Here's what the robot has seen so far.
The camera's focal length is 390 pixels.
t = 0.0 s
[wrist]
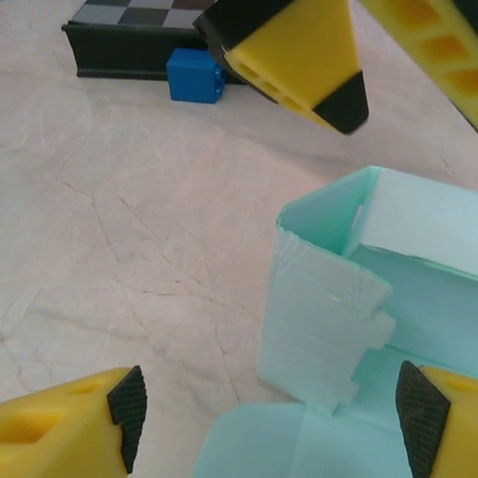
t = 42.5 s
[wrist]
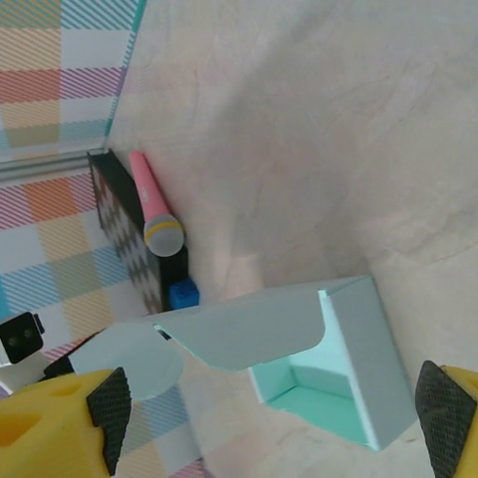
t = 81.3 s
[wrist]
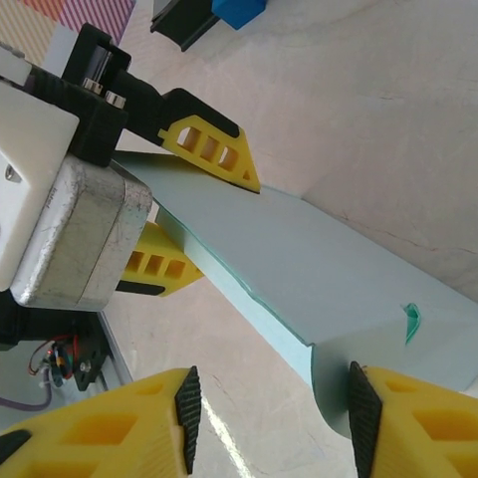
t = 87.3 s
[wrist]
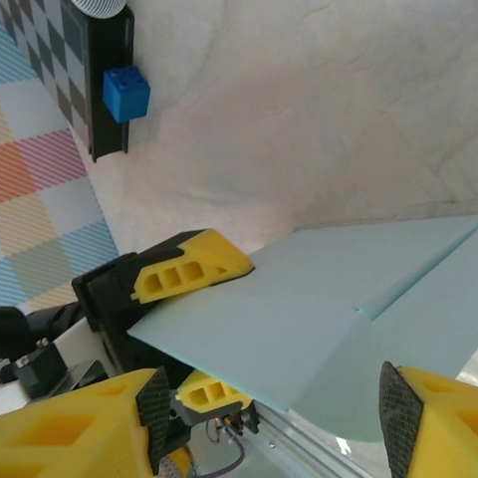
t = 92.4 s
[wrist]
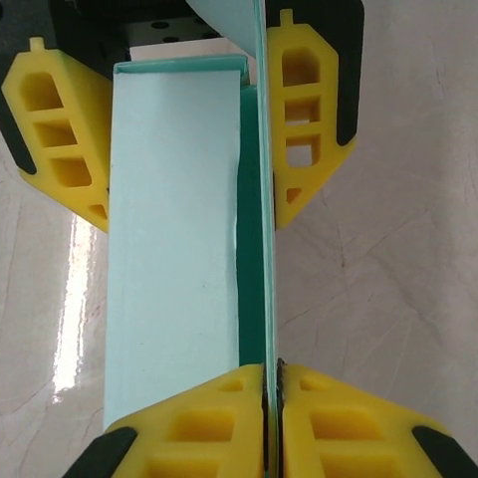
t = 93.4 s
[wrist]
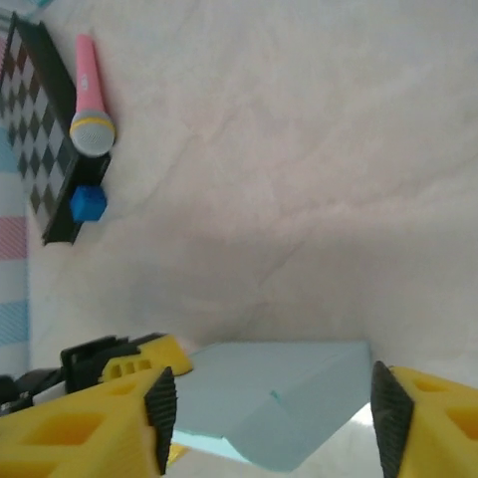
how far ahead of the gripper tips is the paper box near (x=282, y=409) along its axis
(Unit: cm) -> About 7.4 centimeters along the axis.
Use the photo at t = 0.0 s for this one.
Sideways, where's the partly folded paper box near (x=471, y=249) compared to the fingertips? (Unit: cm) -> Roughly 5.6 centimeters right.
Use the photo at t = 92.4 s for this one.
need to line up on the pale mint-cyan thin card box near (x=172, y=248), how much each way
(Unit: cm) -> Correction is 2.8 centimeters left and 2.2 centimeters up.
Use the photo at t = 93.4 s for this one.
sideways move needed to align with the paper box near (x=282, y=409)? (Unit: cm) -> Roughly 0.6 centimeters right for the paper box near (x=282, y=409).
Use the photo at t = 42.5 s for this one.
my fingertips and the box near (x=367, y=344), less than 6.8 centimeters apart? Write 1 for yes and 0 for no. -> 0
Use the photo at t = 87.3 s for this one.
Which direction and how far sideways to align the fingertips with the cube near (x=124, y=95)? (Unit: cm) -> I'd say 13.7 centimeters left.
